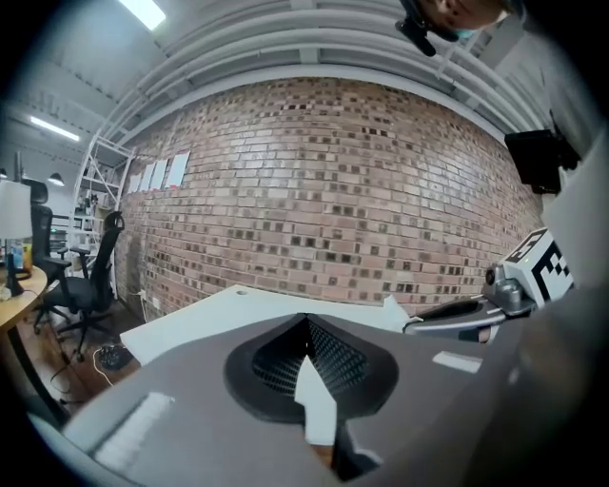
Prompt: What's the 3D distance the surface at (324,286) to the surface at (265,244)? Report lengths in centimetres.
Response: Roughly 37.1 centimetres.

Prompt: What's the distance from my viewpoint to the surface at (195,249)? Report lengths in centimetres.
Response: Its depth is about 80.2 centimetres.

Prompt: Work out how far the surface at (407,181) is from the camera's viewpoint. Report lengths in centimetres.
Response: I'd estimate 66.4 centimetres.

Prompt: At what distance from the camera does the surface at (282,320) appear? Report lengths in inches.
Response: It's 3.8 inches away.

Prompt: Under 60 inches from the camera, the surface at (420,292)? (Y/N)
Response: Y.

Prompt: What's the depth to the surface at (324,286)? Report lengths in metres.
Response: The surface at (324,286) sits about 0.703 metres away.

